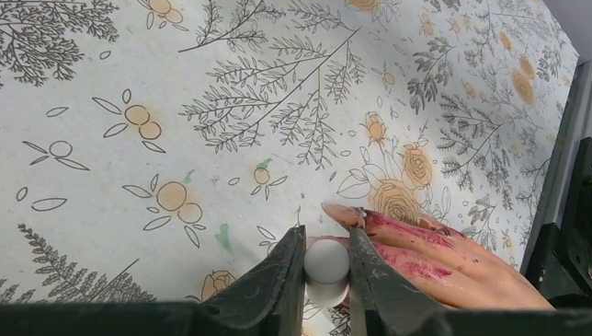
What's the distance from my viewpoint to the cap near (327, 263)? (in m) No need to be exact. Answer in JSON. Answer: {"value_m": 0.13}
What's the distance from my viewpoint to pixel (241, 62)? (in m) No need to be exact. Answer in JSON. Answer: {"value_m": 0.21}
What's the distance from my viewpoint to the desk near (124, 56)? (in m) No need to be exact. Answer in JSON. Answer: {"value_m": 0.18}
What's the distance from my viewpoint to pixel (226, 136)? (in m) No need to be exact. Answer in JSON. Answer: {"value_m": 0.19}
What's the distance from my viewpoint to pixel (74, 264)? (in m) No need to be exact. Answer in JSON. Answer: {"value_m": 0.14}
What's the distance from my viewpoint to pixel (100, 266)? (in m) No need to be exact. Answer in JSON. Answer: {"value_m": 0.14}
